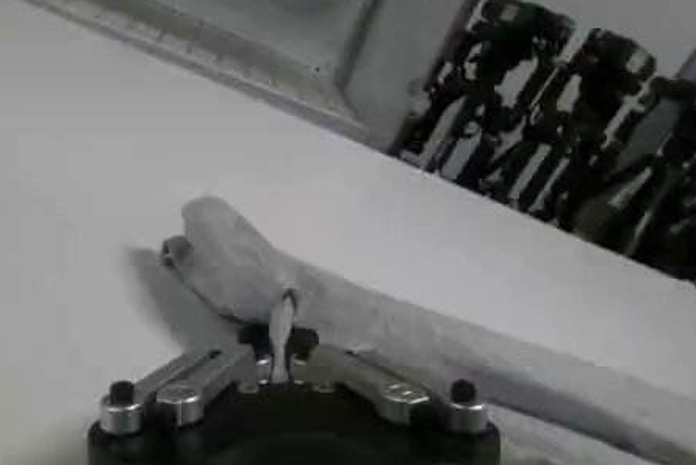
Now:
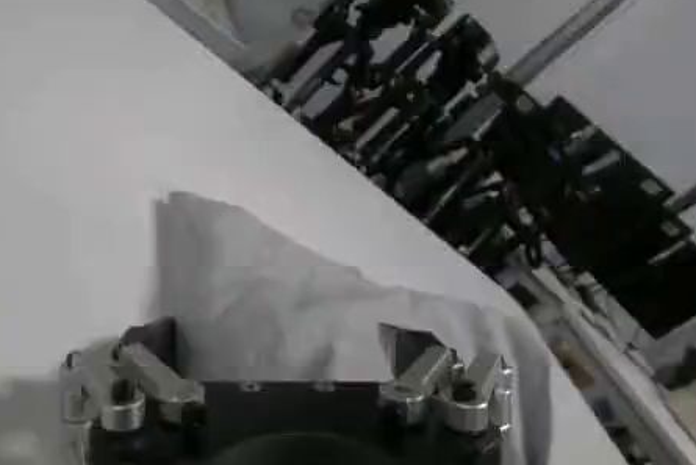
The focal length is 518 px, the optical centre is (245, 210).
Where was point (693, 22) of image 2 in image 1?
out of view
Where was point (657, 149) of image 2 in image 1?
out of view
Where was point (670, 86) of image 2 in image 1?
out of view
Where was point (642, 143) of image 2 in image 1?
out of view
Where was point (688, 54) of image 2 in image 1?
out of view
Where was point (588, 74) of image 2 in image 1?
out of view
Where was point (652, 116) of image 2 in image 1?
out of view
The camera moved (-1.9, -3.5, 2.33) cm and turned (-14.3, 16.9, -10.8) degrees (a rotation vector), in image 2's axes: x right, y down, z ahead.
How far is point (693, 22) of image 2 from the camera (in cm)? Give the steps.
In image 1: out of view, so can't triangulate
Depth by eye: about 185.9 cm
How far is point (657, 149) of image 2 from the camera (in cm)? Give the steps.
In image 1: out of view, so can't triangulate
Depth by eye: about 227.9 cm
